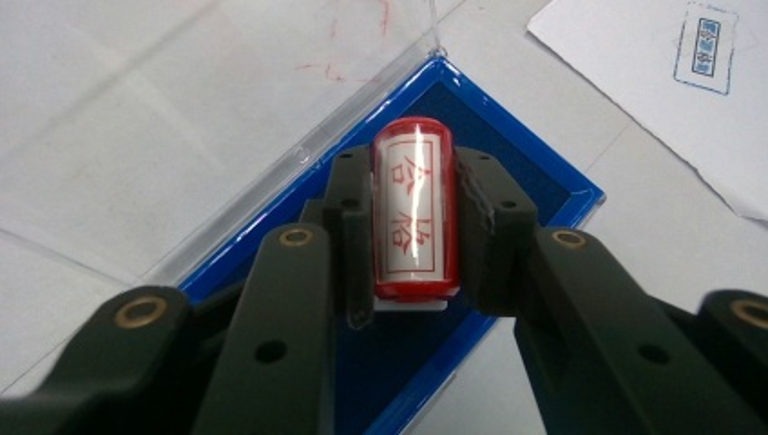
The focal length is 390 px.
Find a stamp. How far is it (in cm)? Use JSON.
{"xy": [413, 211], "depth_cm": 10.2}
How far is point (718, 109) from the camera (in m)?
0.170
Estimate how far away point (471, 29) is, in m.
0.176
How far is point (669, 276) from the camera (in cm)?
15.2
